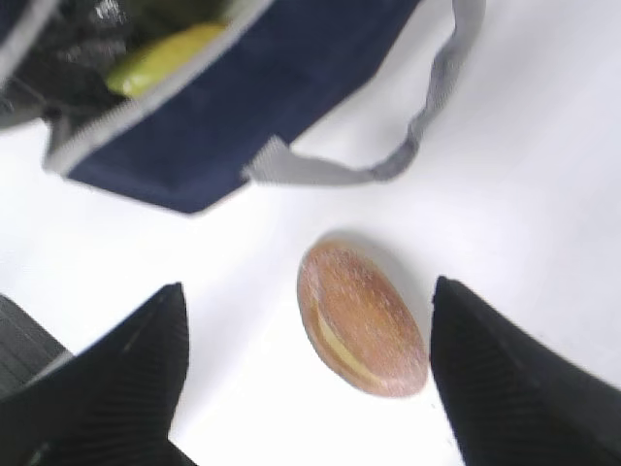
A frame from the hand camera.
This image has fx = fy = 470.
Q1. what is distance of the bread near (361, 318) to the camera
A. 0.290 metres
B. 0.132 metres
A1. A

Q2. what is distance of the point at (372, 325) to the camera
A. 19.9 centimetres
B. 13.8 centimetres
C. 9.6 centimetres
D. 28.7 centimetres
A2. D

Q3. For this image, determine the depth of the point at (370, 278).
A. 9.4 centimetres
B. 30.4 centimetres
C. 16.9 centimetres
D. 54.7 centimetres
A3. B

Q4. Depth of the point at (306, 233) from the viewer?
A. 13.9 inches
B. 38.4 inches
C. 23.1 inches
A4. A

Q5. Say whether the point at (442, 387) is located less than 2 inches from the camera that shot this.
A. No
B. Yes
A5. A

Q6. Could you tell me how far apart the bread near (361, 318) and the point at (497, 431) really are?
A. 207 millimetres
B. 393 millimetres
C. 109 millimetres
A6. A

